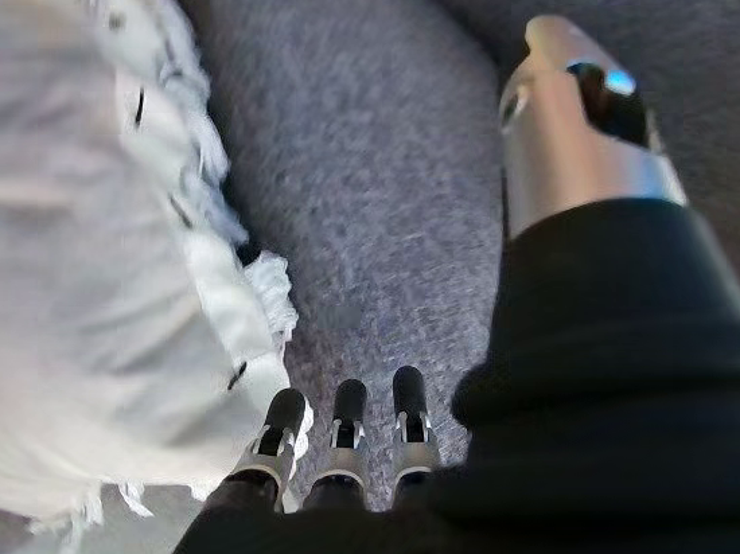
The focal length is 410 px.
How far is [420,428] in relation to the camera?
0.132m

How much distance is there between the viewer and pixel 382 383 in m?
0.248

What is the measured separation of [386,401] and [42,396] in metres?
0.182

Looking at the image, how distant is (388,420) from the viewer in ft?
0.802

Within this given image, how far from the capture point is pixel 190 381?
197 millimetres

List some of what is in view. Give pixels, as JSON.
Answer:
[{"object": "cushion", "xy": [71, 233]}]

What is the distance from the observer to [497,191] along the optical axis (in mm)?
414

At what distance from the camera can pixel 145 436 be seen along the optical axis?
0.652 feet

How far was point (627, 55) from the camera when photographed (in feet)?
2.090

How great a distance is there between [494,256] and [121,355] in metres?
0.286

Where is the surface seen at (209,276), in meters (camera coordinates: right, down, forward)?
(-0.085, 0.000, 0.220)

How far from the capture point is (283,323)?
0.827ft

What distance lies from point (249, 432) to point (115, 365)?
2.84 inches

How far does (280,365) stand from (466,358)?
13.3cm

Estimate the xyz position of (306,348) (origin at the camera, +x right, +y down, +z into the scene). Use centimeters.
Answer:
(-4.1, 4.7, 26.5)
